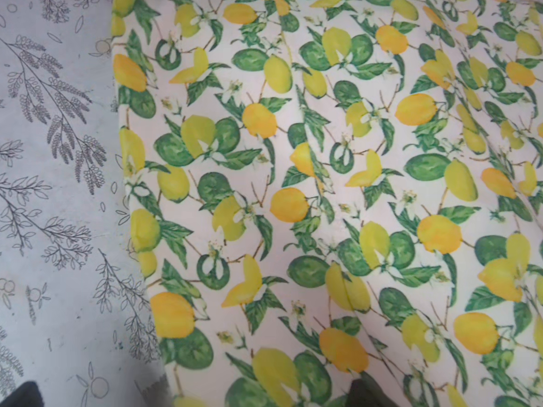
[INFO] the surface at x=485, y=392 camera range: 19.8 cm.
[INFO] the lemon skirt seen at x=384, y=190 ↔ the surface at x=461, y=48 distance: 14.5 cm.
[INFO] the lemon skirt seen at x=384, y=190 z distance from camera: 21.7 cm.
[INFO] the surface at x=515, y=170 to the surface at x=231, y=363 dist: 23.8 cm.
